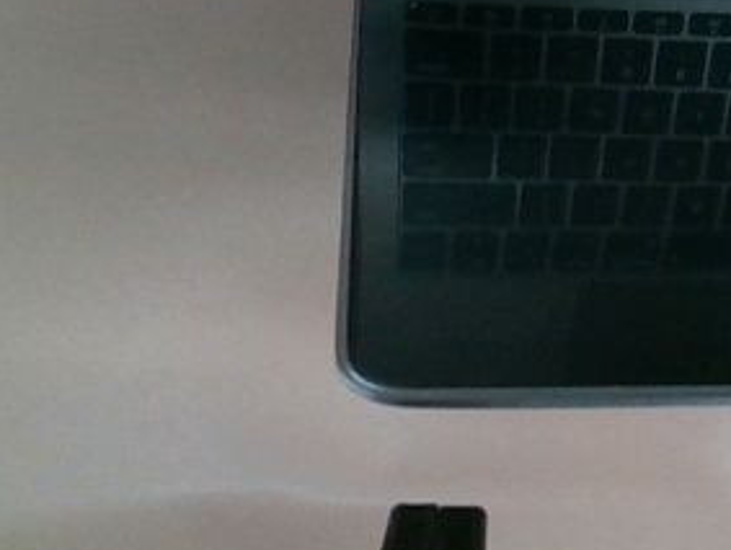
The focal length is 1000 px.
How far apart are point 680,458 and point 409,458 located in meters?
0.134

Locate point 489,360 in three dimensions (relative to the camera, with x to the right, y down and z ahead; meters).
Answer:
(0.020, 0.014, 0.163)

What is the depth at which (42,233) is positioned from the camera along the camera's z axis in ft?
1.286

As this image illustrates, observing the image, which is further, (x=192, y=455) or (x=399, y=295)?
(x=192, y=455)

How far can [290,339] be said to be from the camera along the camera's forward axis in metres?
0.430

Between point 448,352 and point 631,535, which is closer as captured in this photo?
point 448,352

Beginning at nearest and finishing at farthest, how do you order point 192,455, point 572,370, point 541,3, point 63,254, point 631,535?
point 572,370, point 541,3, point 63,254, point 192,455, point 631,535

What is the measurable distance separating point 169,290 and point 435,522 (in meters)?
0.271

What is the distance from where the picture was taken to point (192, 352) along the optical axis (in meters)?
0.435

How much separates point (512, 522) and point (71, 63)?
317 mm

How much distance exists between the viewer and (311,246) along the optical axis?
396 millimetres

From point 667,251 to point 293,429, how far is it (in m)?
0.303

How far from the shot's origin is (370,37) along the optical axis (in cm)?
25.3

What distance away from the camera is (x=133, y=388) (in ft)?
1.475

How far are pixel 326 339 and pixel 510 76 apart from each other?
8.22 inches

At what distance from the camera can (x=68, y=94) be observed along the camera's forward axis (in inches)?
13.80

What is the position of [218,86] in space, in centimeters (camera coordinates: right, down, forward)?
(-5.0, -6.5, 34.8)

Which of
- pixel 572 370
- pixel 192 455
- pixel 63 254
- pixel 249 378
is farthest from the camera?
pixel 192 455

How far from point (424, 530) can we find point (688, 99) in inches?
5.38

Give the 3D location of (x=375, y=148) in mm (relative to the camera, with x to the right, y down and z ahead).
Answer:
(3, -27, 211)

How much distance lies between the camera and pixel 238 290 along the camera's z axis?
41.2cm

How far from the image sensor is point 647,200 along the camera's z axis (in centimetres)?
20.3

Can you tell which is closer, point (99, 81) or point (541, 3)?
point (541, 3)
